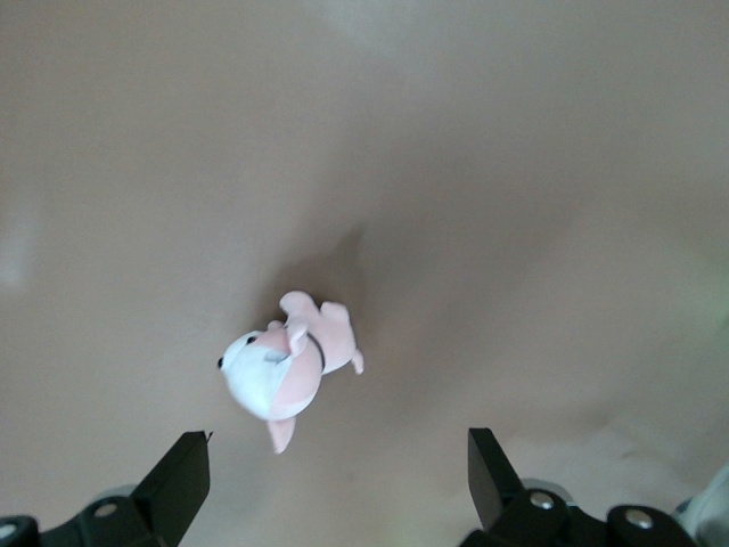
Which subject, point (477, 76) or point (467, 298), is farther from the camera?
point (467, 298)

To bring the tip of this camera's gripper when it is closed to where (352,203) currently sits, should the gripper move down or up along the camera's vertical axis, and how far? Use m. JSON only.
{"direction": "up", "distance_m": 0.149}

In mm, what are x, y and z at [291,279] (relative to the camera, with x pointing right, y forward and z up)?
(-103, 599, -6)

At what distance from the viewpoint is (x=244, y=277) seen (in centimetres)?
59.9

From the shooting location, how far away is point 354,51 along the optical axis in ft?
1.567

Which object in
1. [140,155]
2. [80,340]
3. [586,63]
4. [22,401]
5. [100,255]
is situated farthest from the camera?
[22,401]

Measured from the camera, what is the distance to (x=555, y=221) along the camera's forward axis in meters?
0.554

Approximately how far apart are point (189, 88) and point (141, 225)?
0.188 metres

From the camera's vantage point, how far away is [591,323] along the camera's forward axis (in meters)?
0.615

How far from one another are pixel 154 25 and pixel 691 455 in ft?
3.213

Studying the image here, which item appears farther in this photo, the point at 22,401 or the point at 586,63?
the point at 22,401

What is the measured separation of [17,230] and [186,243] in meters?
0.225

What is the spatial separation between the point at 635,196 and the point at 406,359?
36.8 cm

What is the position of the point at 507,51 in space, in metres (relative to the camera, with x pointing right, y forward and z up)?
(0.151, 0.473, 0.241)

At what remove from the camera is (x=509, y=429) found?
0.702 metres

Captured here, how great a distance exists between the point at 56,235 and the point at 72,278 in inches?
2.51

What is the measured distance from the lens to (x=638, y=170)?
1.715ft

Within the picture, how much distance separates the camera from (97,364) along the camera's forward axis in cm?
66.7

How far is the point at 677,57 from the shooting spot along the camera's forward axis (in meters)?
0.470

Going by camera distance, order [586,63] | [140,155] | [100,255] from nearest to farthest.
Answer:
[586,63], [140,155], [100,255]

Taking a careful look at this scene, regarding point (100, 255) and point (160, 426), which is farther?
point (160, 426)

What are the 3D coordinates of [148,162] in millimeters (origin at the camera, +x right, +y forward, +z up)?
(-268, 536, 138)

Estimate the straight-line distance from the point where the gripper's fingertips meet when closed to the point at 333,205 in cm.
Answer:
41.7

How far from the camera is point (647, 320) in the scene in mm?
611

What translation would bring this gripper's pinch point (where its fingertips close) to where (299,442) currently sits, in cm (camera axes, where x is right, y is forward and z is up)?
(-10.2, 56.2, -21.7)

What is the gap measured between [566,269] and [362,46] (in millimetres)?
376

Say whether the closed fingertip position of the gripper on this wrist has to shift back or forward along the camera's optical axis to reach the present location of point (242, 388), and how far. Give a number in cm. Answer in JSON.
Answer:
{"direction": "forward", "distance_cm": 31.7}
